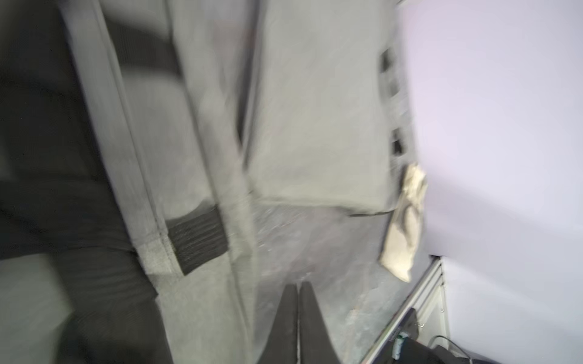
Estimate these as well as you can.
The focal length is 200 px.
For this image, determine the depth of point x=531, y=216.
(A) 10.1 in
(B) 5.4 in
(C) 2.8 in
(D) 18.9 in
D

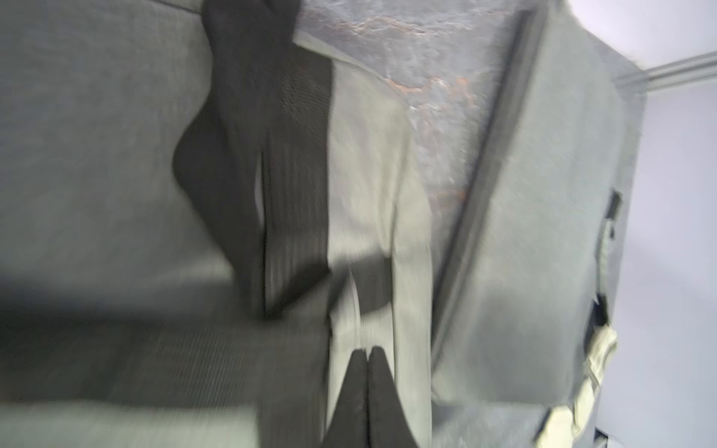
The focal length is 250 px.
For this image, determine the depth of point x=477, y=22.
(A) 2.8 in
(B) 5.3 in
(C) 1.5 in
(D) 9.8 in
D

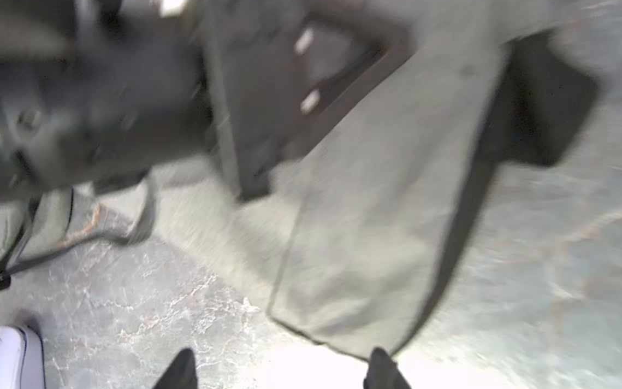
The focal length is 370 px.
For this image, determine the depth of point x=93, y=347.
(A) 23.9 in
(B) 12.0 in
B

